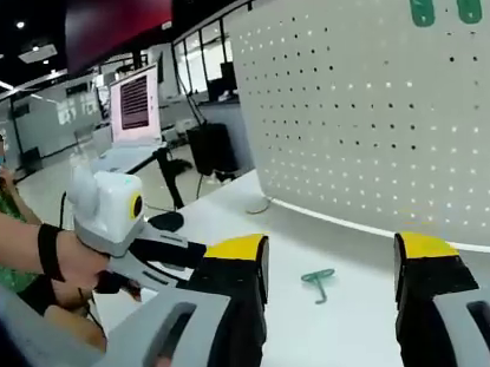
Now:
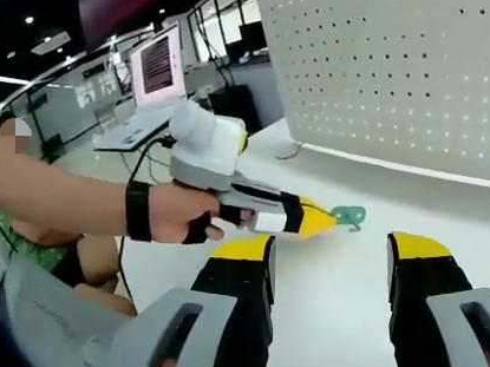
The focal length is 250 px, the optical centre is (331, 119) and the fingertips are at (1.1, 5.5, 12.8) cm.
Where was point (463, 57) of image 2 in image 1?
[433, 128]
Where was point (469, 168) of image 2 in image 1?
[436, 231]
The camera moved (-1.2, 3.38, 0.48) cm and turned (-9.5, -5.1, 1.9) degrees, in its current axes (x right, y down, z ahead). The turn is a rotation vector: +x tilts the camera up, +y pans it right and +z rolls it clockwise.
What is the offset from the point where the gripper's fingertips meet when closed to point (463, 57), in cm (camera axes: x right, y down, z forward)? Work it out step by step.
In image 1: (433, 128)
Lens distortion: too large to triangulate
Depth by eye ~ 25.4 cm
Right of the camera ~ 15.3 cm
Down from the camera ~ -7.2 cm
Offset = (right, down, depth) - fingertips = (15.3, -7.2, 25.4) - (1.1, 5.5, 12.8) = (14.2, -12.7, 12.6) cm
Would the fingertips close on that exact spot? no
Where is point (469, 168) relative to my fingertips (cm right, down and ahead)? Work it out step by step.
In image 1: (436, 231)
Lens distortion: too large to triangulate
Depth by eye ~ 30.4 cm
Right of the camera ~ 19.1 cm
Down from the camera ~ 6.7 cm
Offset = (right, down, depth) - fingertips = (19.1, 6.7, 30.4) - (1.1, 5.5, 12.8) = (18.0, 1.2, 17.6) cm
Would the fingertips close on that exact spot? no
